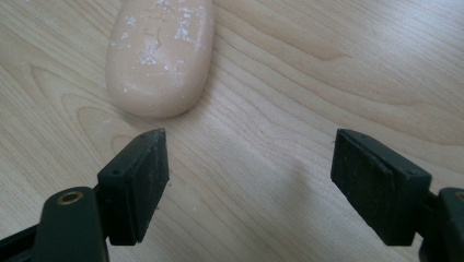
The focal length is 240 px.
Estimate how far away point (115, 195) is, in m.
0.064
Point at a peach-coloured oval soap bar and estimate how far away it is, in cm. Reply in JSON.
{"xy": [159, 56], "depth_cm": 12.0}
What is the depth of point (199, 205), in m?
0.124
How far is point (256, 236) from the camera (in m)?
0.119
